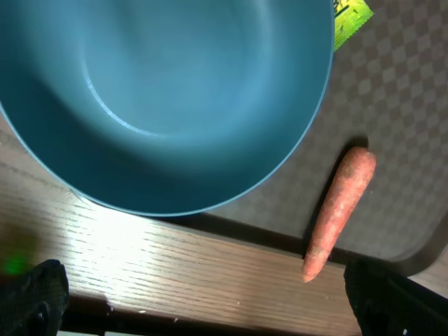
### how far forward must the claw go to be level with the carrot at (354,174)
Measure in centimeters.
About 16.2 centimeters.

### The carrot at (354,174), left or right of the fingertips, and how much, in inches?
5.1 inches right.

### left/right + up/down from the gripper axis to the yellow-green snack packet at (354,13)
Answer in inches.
4.5 inches right, then 3.0 inches up.

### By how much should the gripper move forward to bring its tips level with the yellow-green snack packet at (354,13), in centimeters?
About 18.6 centimeters.

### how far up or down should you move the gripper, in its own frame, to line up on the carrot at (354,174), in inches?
1.9 inches down.

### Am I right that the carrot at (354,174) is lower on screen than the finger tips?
No.

